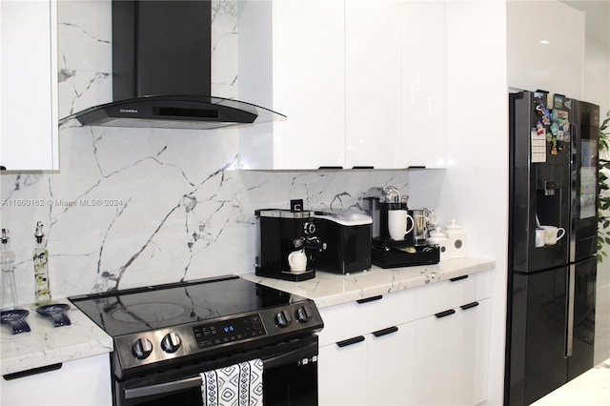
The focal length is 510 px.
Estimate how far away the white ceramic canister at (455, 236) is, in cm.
293.9
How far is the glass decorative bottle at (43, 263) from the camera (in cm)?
199.4
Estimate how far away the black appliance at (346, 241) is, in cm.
255.9
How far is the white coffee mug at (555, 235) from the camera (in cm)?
284.8
